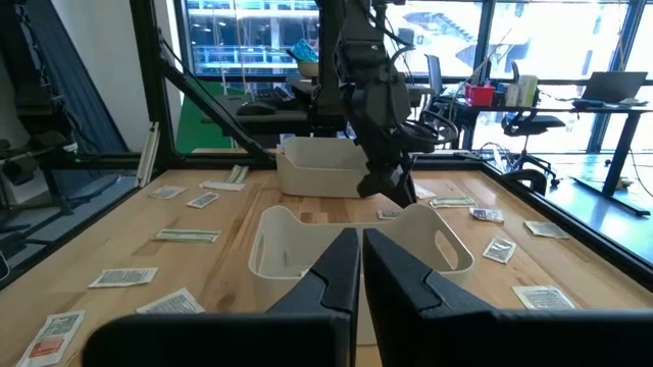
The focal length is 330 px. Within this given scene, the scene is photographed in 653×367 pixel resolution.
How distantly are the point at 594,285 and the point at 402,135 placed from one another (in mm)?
293

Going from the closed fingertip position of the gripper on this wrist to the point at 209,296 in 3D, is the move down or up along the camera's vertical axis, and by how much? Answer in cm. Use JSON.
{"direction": "down", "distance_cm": 10.1}

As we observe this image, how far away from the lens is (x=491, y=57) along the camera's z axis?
3480mm

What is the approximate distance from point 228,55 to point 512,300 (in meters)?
3.750

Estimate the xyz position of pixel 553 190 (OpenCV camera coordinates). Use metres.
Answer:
(2.091, 0.047, 3.098)

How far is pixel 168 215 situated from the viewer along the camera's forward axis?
1.748ft

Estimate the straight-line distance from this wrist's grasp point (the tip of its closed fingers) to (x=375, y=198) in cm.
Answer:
51.0

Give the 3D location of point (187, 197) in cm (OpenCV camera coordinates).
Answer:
(-26.7, 2.2, 60.5)

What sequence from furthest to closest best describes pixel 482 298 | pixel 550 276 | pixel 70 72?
pixel 70 72, pixel 550 276, pixel 482 298

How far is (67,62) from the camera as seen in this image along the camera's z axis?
2.900 metres

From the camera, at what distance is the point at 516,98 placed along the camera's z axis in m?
2.416

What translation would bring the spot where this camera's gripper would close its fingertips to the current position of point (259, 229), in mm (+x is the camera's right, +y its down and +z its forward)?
(-83, 26, 221)

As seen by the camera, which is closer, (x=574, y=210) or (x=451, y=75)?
(x=574, y=210)

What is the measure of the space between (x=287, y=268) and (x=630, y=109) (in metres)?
3.101

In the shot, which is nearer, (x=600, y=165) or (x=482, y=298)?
(x=482, y=298)

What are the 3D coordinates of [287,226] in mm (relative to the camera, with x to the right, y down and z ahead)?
(-52, 48, 382)

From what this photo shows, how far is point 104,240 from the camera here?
18.04 inches

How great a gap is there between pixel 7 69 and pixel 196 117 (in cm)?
53.9

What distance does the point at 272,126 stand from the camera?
1044mm

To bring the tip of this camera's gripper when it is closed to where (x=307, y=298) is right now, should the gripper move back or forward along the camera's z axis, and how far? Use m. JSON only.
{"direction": "back", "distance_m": 0.047}

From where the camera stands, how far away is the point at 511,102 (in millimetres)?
2419

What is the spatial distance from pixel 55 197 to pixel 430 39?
372.3 centimetres

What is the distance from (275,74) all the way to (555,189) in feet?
9.975

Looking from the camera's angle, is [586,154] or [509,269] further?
[586,154]

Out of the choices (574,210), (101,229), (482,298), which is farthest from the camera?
(574,210)

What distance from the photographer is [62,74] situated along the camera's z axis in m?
2.824

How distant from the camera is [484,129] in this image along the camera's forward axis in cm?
341.0
